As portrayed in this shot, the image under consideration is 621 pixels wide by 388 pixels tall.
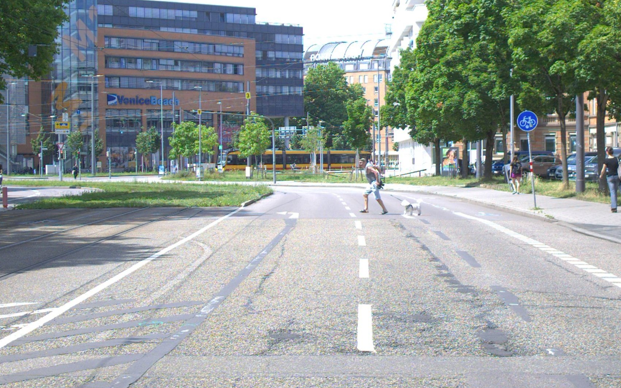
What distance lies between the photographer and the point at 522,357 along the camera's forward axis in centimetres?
1031

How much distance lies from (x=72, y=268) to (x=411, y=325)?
7.60 metres

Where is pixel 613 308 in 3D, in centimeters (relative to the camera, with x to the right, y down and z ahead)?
(329, 124, 1364)

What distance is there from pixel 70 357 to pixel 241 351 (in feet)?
4.55

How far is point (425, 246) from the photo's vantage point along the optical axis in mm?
23120

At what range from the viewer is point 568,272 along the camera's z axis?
58.7 ft

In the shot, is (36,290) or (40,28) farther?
(40,28)

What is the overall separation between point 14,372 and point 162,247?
1350 centimetres

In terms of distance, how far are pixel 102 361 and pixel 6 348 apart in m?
1.13

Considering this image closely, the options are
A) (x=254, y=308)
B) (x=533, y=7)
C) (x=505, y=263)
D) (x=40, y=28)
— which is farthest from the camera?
(x=40, y=28)

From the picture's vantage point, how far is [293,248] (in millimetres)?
22329

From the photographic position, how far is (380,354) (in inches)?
403

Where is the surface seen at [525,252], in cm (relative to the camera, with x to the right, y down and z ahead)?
(376, 101, 2196)

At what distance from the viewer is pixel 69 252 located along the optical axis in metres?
22.0

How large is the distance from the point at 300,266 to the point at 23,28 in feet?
116

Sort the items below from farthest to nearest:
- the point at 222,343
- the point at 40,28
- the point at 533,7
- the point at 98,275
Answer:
the point at 40,28
the point at 533,7
the point at 98,275
the point at 222,343

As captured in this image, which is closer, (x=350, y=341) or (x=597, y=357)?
(x=597, y=357)

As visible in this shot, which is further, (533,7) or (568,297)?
(533,7)

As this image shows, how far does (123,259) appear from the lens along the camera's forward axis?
64.9 feet

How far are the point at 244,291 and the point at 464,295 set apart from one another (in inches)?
104

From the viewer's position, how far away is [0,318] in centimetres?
1263

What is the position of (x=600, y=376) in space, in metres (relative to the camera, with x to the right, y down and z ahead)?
(2.15, 1.35, 9.31)

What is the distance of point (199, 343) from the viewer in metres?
10.9
